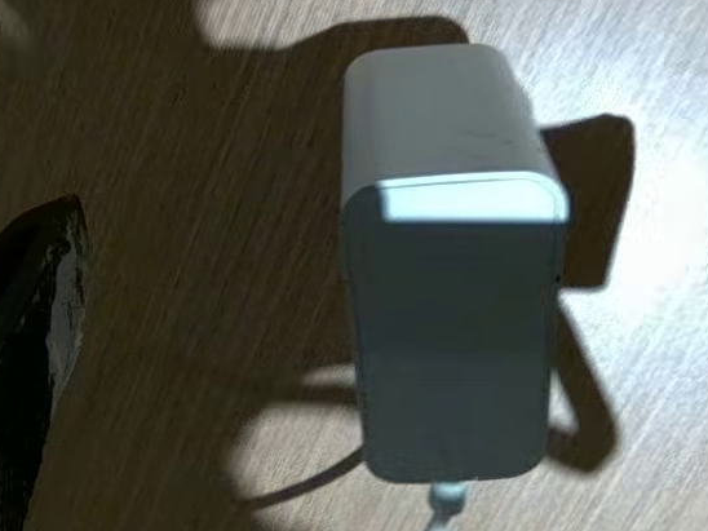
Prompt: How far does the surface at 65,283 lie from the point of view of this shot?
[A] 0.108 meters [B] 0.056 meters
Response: [A] 0.108 meters

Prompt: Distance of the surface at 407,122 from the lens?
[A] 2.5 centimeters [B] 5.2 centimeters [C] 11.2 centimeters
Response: [C] 11.2 centimeters

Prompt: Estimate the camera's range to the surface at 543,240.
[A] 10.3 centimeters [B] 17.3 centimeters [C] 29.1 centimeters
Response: [A] 10.3 centimeters

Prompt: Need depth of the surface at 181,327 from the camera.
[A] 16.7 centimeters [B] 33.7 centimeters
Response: [A] 16.7 centimeters

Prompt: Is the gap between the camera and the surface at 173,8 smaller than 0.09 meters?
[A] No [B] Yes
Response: [A] No

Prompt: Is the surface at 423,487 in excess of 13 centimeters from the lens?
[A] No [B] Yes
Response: [B] Yes

